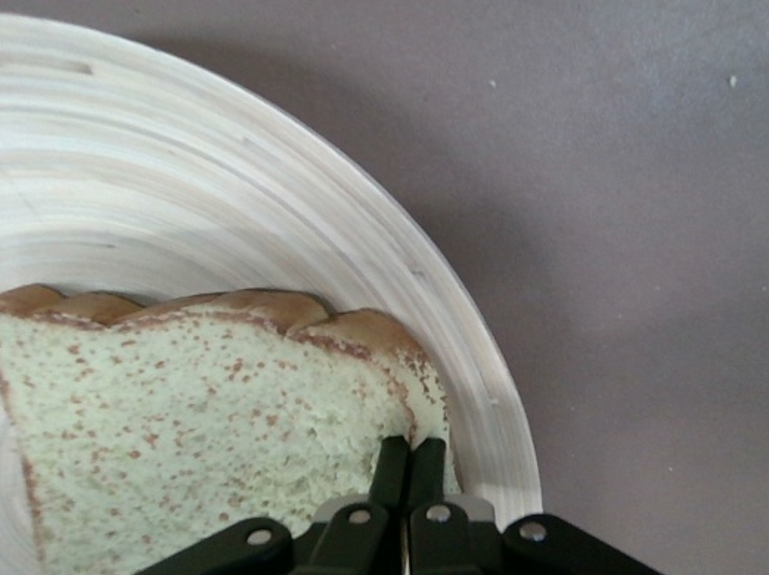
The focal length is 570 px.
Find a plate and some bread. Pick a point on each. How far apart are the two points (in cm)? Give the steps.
Plate: pixel (133, 174), depth ≈ 16.1 cm
Bread: pixel (173, 420), depth ≈ 16.2 cm
Difference across the image ≈ 7.1 cm
Depth difference = 16.2 - 16.1 = 0.1 cm
Distance = √(difference across the image² + depth difference²) = √(7.1² + 0.1²) = 7.1 cm
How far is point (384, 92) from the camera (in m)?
0.183
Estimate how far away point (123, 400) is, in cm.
16.1
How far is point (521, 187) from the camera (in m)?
0.186
